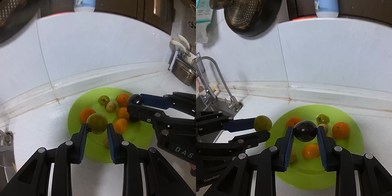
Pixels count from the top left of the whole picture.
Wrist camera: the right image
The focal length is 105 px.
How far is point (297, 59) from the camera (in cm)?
27.2
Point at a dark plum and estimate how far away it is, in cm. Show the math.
Pixel: (305, 131)
Opposite edges: (305, 120), (305, 142)
Size in the image = 142 − 120 = 22 px
Actual size ≈ 2.6 cm
Distance from the camera = focal length × actual size ÷ size in the image = 105 × 2.6 ÷ 22 = 12.4 cm
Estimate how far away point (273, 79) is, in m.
0.34
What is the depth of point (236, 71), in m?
0.37
